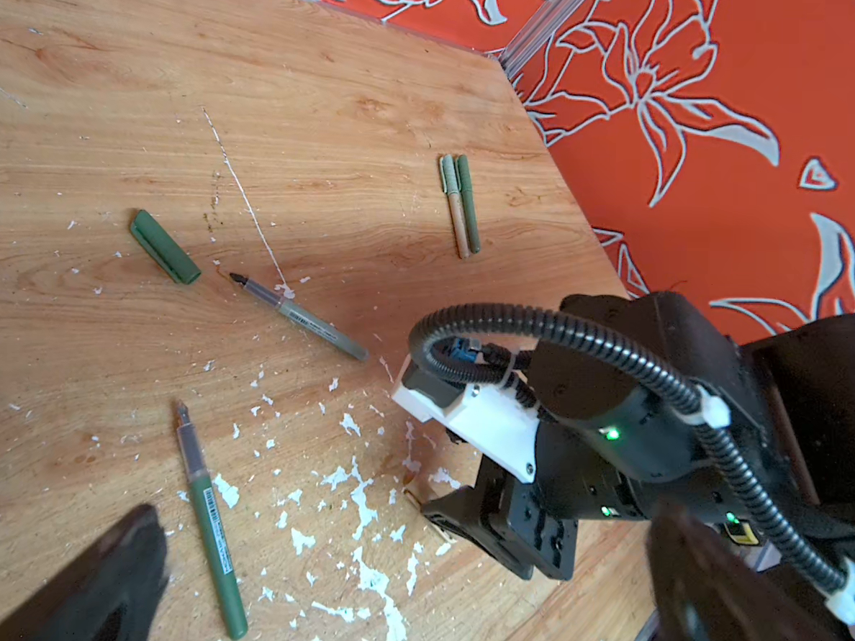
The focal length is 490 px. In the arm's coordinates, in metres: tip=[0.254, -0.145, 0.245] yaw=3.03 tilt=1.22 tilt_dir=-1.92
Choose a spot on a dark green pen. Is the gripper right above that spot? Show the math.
Dark green pen: pixel (211, 524)
Going straight down, the gripper lands at: (146, 614)
Offset right in the image ≈ 0.022 m
Offset up in the image ≈ 0.040 m
Image right, in the arm's axes = (cos(yaw), sin(yaw)) = (cos(3.03), sin(3.03)) = (-0.994, 0.111)
Image up, in the arm's axes = (-sin(yaw), cos(yaw)) = (-0.111, -0.994)
Move = offset right × image right + offset up × image up = 0.022 × (-0.994, 0.111) + 0.040 × (-0.111, -0.994) = (-0.026, -0.037) m
Goal = tip + move = (0.254, -0.145) + (-0.026, -0.037) = (0.228, -0.182) m
Length of the move = √((-0.026)² + (-0.037)²) = 0.045 m
Lined up (within 0.02 m)? 0.045 ≥ 0.02, so no
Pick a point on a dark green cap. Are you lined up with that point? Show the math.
Dark green cap: pixel (164, 249)
Going straight down, the gripper lands at: (146, 614)
Offset right in the image ≈ -0.049 m (measured in the arm's xy plane; from this camera angle, the point appears right of the landing spot)
Offset up in the image ≈ 0.193 m
Image right, in the arm's axes = (cos(yaw), sin(yaw)) = (cos(3.03), sin(3.03)) = (-0.994, 0.111)
Image up, in the arm's axes = (-sin(yaw), cos(yaw)) = (-0.111, -0.994)
Move = offset right × image right + offset up × image up = -0.049 × (-0.994, 0.111) + 0.193 × (-0.111, -0.994) = (0.027, -0.197) m
Goal = tip + move = (0.254, -0.145) + (0.027, -0.197) = (0.281, -0.342) m
Length of the move = √(0.027² + (-0.197)²) = 0.199 m
Lined up (within 0.02 m)? 0.199 ≥ 0.02, so no
